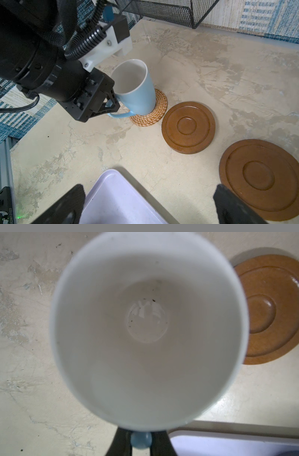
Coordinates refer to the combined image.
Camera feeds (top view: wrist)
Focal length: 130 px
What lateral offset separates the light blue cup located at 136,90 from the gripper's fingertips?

Left: 2.1 cm

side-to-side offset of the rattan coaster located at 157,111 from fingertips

Right: 2.2 cm

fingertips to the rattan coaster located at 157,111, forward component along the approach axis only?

23.7 cm

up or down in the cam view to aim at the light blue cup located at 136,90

Up

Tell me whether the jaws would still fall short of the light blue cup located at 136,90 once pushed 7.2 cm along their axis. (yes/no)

Yes

